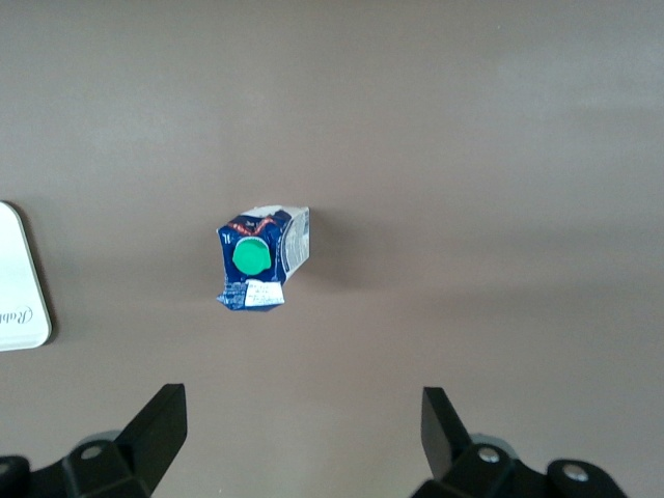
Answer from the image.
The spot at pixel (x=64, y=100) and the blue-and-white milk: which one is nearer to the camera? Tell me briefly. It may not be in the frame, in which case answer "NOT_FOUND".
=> Looks like the blue-and-white milk.
